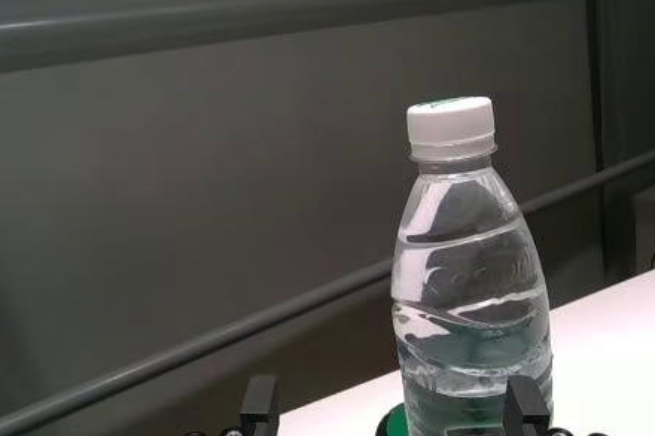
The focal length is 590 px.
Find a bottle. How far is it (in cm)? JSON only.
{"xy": [471, 308], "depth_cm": 22.0}
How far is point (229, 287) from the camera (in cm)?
87.5
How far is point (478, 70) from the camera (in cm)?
107.3
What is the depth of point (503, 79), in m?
1.114
